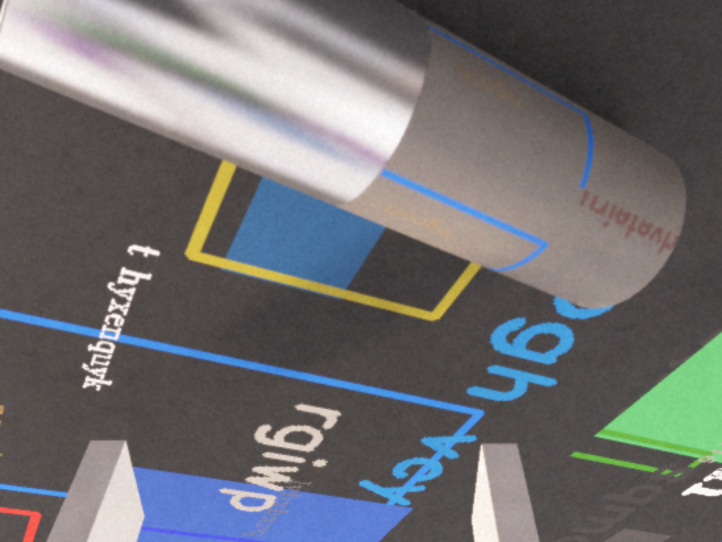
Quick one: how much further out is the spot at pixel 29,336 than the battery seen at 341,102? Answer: 2 in, approximately.
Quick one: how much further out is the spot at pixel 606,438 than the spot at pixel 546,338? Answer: 1 in, approximately.
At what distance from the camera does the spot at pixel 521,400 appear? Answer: Roughly 5 in.
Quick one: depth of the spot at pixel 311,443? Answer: The spot at pixel 311,443 sits about 6 in away.
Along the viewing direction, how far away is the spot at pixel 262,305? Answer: It's 4 in away.
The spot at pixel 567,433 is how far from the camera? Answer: About 6 in from the camera.
